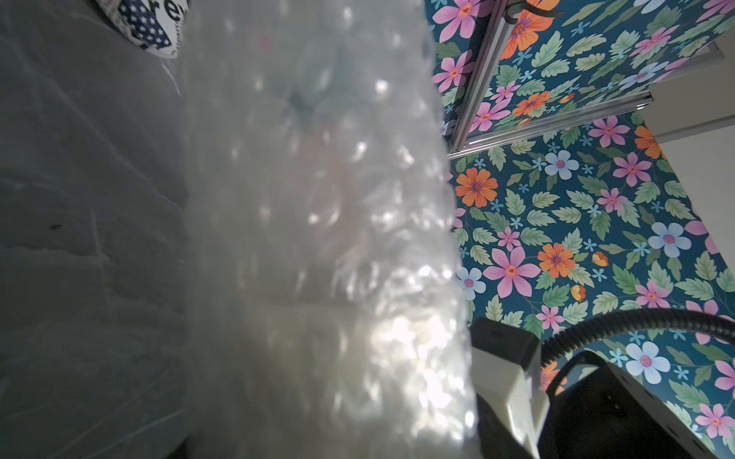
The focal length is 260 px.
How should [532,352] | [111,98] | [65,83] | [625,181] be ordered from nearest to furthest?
[532,352] → [65,83] → [111,98] → [625,181]

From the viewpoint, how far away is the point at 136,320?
5.18 inches

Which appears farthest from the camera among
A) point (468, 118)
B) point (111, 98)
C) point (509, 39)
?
point (468, 118)

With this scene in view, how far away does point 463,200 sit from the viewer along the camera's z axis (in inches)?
29.82

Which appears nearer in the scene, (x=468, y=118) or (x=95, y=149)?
(x=95, y=149)

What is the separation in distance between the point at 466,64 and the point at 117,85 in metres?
0.541

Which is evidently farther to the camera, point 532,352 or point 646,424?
point 646,424

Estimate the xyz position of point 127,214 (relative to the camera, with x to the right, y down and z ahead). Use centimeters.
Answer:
(-12.3, -0.9, 13.8)

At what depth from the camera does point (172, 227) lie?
166 mm

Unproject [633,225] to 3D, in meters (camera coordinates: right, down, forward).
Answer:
(0.733, -0.014, 0.675)

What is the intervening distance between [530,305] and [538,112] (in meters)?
0.485

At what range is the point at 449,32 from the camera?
426mm

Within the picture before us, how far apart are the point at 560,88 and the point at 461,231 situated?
39.0cm

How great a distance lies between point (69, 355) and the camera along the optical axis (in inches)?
4.05

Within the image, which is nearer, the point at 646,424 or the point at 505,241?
the point at 646,424

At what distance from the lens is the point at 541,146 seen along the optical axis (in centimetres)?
74.9

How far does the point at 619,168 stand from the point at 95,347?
1049mm

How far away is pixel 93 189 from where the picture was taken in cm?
12.4

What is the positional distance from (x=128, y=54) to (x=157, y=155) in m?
0.060

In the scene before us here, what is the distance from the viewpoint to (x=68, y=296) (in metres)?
0.106

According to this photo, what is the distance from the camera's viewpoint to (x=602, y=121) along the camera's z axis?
734mm

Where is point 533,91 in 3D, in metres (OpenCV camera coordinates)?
(0.415, -0.305, 0.596)

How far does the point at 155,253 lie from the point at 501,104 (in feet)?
2.410
